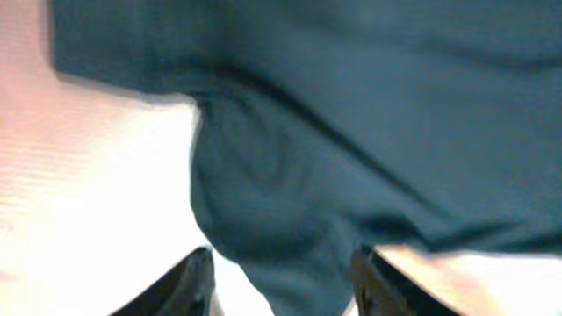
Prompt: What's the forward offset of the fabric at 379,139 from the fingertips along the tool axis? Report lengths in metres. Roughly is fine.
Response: 0.19 m more.

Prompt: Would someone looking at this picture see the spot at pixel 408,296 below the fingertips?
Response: Yes.

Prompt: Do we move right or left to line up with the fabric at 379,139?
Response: Right, judging by the image.

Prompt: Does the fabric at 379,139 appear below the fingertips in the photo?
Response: No.

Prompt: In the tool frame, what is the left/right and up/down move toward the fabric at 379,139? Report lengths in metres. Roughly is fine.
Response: Move 0.09 m right and 0.03 m down.

